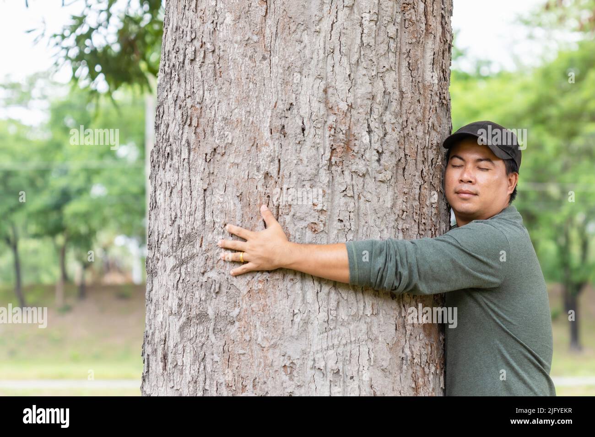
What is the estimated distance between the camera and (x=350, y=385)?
2256 mm

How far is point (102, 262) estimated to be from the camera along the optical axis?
29625mm

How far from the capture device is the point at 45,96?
67.4 ft

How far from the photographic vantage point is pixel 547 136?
632 inches

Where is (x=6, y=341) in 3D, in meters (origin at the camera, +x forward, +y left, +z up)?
(20.92, 10.58, -4.48)

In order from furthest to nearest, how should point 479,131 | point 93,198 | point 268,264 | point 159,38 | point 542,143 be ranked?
1. point 93,198
2. point 542,143
3. point 159,38
4. point 479,131
5. point 268,264

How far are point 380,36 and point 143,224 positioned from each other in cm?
2146

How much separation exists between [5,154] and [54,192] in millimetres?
2276

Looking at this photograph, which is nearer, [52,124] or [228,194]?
[228,194]

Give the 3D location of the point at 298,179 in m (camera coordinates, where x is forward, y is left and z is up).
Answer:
(2.27, 0.00, 0.15)

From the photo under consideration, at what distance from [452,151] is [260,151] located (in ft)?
3.19

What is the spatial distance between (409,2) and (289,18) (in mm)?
545

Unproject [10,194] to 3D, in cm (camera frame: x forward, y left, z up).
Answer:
(2128, 1061, 90)

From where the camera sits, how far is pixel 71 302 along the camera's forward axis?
24078 mm

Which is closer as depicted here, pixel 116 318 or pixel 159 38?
pixel 159 38

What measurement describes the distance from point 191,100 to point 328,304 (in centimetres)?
100

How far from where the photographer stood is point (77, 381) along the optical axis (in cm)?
1437

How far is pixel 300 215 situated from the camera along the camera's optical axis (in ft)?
7.48

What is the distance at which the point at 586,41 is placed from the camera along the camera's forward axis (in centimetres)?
1428

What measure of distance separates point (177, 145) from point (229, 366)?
0.93m

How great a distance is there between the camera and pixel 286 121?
7.45ft

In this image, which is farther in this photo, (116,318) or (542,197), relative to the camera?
(116,318)

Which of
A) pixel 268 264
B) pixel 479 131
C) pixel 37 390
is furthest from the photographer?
pixel 37 390
